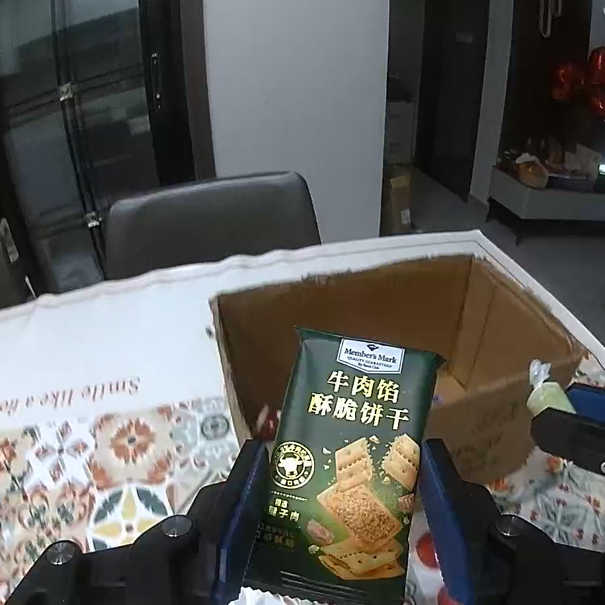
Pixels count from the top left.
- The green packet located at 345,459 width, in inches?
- 1.7 in.
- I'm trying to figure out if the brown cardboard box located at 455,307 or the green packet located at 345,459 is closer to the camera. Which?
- The green packet.
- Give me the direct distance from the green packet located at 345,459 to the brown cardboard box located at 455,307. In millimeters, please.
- 292 mm.
